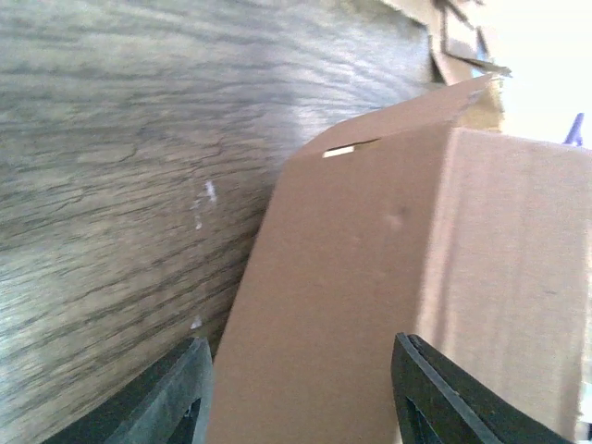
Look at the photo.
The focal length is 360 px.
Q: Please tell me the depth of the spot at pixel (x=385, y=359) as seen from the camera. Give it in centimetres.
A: about 10.6 cm
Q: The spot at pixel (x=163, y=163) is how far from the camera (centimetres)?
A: about 15.3 cm
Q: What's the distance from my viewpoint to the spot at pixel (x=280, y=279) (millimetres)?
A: about 155 mm
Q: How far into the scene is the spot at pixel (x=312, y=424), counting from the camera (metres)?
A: about 0.116 m
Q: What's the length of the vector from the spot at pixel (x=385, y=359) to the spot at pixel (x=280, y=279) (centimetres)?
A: about 6.1 cm
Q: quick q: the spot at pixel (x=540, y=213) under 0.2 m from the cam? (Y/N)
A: Y
